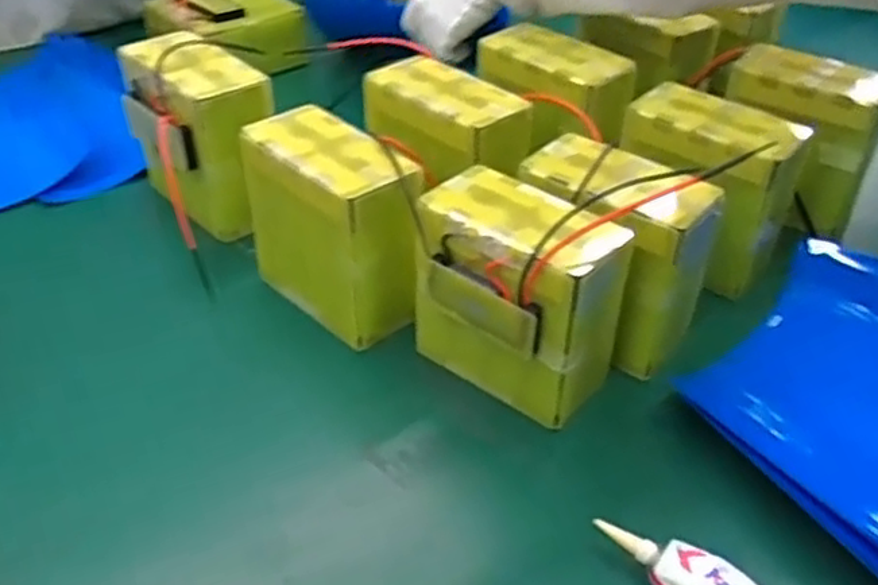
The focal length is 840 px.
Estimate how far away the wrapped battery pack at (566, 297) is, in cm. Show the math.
Edge pixels: (529, 186), (529, 420)
True size ~ 17.4 cm
Apparent size = 420 - 186 = 234 px
Depth = focal length * true size / apparent size = 840 * 17.4 / 234 = 62.5 cm
